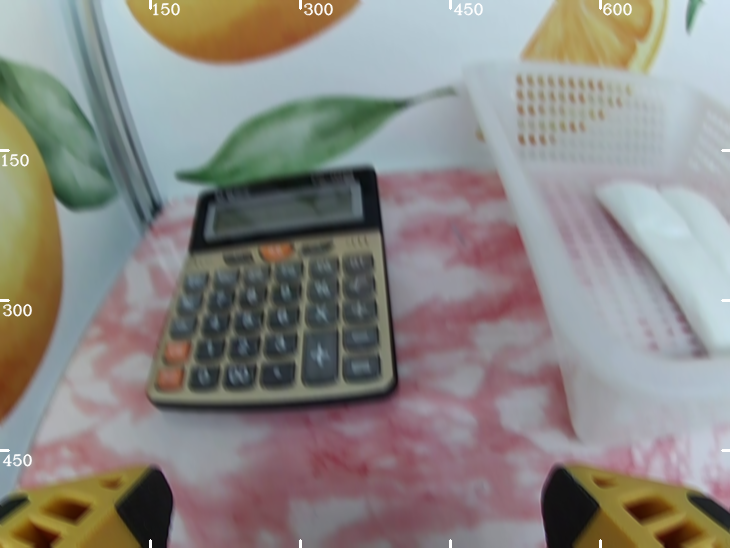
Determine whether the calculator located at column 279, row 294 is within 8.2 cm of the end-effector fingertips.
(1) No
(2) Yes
1
